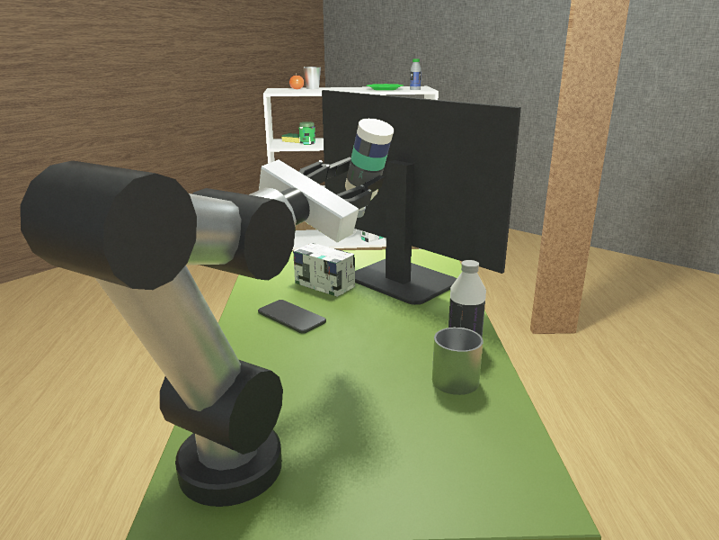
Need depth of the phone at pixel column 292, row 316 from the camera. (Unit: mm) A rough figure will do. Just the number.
1137
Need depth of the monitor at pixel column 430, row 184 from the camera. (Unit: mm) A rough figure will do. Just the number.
1173
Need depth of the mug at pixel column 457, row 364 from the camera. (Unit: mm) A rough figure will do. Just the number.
880
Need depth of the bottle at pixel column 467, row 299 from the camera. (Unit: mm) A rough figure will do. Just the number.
974
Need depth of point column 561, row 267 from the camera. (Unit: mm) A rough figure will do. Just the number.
2289
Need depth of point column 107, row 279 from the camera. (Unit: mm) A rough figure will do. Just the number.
488
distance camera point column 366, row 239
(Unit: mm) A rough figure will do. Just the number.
2759
